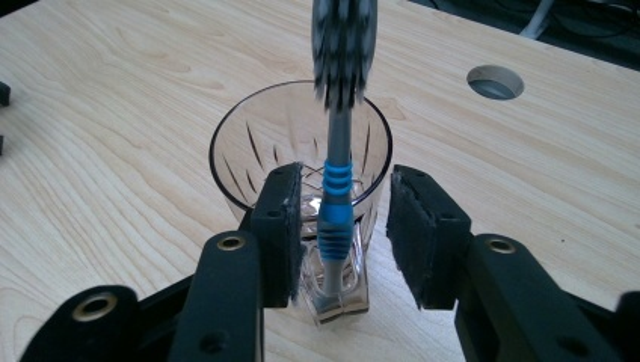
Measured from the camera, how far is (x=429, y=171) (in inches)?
9.80

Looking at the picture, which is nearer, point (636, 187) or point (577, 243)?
point (577, 243)

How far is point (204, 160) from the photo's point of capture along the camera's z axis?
0.266 metres

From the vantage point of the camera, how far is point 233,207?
0.128 m

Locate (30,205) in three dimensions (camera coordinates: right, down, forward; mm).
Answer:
(-222, 19, 251)

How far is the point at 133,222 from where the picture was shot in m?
0.237

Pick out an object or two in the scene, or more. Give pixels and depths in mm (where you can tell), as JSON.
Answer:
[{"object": "toothbrush", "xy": [337, 219], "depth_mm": 92}, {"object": "glass", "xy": [249, 151]}]

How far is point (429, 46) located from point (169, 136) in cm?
27.0

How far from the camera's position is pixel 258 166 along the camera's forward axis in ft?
0.612

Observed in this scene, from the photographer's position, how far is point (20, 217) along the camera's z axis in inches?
9.65

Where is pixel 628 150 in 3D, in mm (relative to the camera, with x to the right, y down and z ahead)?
(239, -25, 251)

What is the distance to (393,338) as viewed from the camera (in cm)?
18.5

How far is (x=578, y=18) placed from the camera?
1.458m

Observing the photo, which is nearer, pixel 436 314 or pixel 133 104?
pixel 436 314

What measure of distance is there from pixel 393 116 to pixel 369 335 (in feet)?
0.581

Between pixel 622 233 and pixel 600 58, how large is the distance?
1.528m

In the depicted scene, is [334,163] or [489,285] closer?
[489,285]

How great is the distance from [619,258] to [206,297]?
257mm
